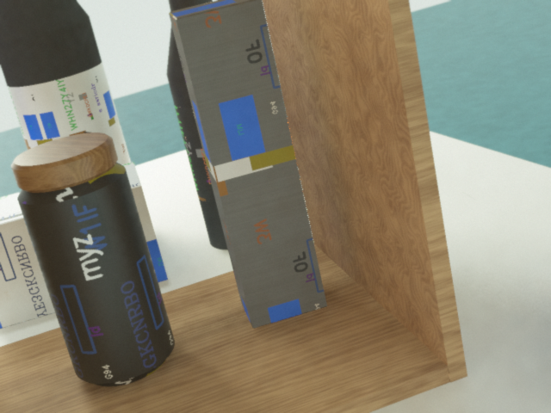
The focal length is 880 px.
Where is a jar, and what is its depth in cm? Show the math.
Pixel: (94, 258)
Edge pixels: (56, 140), (137, 380)
Apparent span = sqrt((137 - 56)^2 + (380 - 140)^2) = 253 px
Actual span: about 14.1 cm
Distance = focal length * actual span / apparent span = 880 * 14.1 / 253 = 49.0 cm
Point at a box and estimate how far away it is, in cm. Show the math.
Pixel: (250, 157)
Edge pixels: (209, 170), (293, 149)
Apparent span = sqrt((293 - 209)^2 + (170 - 149)^2) = 87 px
Actual span: about 4.9 cm
Distance = focal length * actual span / apparent span = 880 * 4.9 / 87 = 49.6 cm
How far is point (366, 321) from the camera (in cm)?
50.3
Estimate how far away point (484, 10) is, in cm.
517.3
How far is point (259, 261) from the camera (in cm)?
51.1
